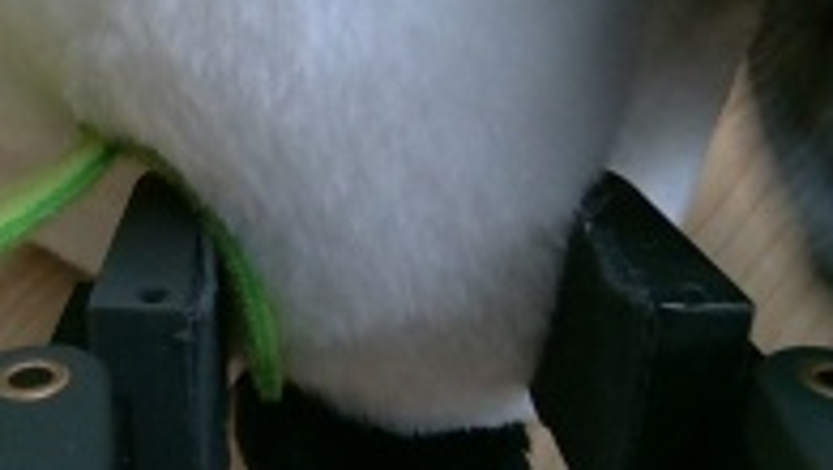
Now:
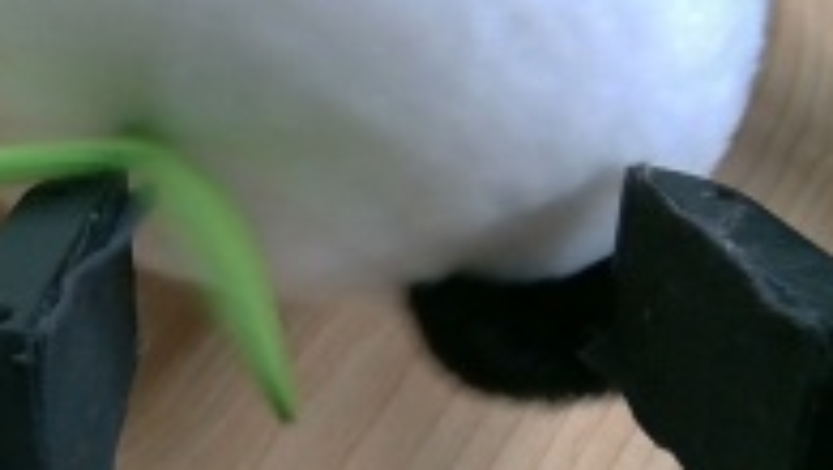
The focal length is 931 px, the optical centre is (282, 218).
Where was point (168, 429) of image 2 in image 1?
out of view
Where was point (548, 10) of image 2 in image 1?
moved
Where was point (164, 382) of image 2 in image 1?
hidden
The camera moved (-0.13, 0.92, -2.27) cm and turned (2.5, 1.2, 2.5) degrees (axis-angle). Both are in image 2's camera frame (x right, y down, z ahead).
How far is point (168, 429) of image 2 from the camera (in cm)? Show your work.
Same point in image 1: out of view, so can't triangulate
Depth: about 15.7 cm
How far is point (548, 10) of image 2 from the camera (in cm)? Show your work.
Same point in image 1: it moved, so can't triangulate
Depth: about 10.8 cm
